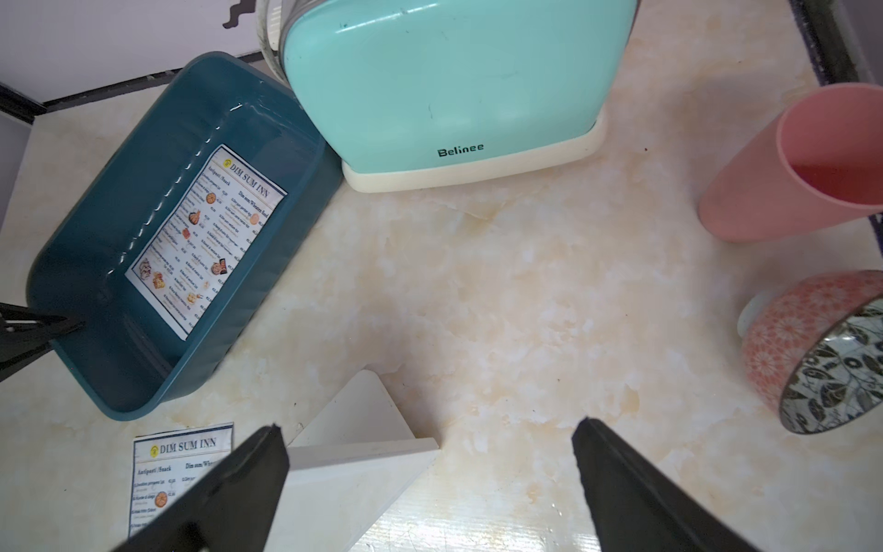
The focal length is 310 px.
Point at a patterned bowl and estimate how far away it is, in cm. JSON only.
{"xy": [789, 332], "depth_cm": 19.7}
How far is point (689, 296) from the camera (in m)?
0.282
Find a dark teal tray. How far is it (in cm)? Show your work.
Pixel: (133, 365)
Edges: (97, 176), (261, 300)
Apparent size = √((261 - 97)² + (300 - 176)²) = 206 px
True size ≈ 24.8 cm
Depth = focal length · true size / apparent size = 310 · 24.8 / 206 = 37.3 cm
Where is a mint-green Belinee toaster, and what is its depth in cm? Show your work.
Pixel: (446, 93)
Edges: (296, 95), (606, 95)
Apparent size = 606 - 296 = 310 px
True size ≈ 24.6 cm
Depth = focal length · true size / apparent size = 310 · 24.6 / 310 = 24.6 cm
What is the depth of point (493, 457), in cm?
28.7
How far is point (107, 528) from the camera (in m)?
0.352
